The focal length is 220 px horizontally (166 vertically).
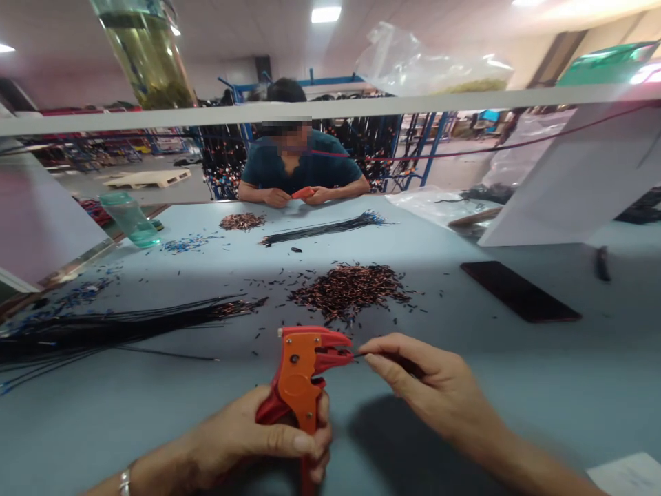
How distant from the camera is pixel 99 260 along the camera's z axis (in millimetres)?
464

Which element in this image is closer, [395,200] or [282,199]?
[282,199]

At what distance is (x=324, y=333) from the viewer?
0.207m

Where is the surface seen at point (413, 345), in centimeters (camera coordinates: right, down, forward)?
(7.1, 11.4, 20.4)

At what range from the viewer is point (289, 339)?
195 millimetres

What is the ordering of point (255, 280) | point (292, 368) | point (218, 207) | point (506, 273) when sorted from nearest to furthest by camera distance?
point (292, 368) < point (255, 280) < point (506, 273) < point (218, 207)

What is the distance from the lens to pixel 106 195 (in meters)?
0.427

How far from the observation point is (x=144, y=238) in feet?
1.697

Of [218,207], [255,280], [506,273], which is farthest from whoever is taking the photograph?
[218,207]

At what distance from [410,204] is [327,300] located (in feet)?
1.984

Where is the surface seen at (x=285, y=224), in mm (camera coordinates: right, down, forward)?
(-141, -95, 661)

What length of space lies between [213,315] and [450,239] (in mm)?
588

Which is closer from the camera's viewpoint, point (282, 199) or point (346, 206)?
point (282, 199)

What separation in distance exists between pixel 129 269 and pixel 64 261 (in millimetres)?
137

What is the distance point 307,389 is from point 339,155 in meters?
0.911

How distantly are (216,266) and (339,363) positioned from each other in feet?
1.251

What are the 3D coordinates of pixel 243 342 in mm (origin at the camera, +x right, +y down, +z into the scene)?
(-127, 184, 300)

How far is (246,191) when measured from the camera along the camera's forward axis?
2.603 ft

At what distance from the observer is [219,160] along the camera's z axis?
174.3 cm

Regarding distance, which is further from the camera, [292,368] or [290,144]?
[290,144]

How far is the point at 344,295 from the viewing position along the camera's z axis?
397 mm

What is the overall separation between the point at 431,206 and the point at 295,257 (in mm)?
546

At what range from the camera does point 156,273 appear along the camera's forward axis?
1.410 feet
